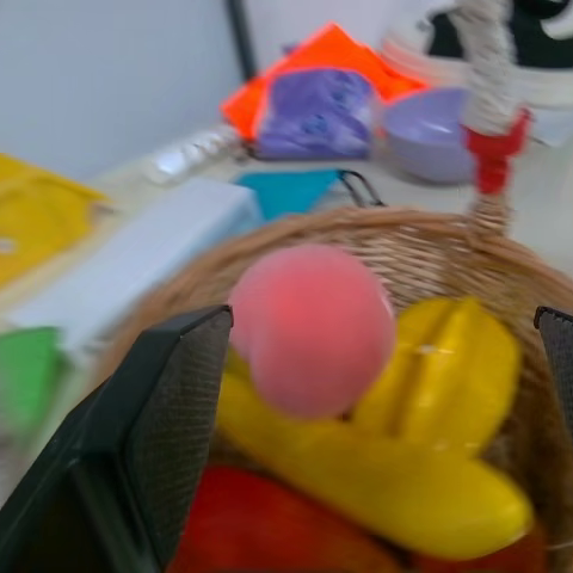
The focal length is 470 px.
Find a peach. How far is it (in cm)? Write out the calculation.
Location: (309, 330)
Endpoints: (272, 253), (356, 401)
Span in pixels = sqrt((356 - 272)**2 + (401 - 253)**2) = 170 px
Real span ~ 6.8 cm
Depth = focal length * real span / span in pixels = 470 * 6.8 / 170 = 18.8 cm
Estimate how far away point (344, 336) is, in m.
0.17
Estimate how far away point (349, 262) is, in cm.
18.6
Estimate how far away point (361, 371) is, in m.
0.18
